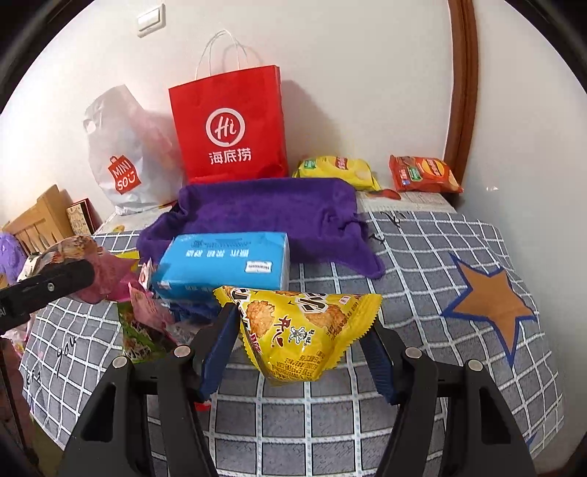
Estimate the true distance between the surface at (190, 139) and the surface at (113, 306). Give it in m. 0.360 m
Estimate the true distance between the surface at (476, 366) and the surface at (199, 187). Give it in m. 0.522 m
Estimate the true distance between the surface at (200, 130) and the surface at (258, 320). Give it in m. 0.448 m
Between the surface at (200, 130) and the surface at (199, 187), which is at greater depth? the surface at (199, 187)
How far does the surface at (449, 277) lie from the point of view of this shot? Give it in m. 0.265 m
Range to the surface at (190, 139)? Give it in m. 0.403 m
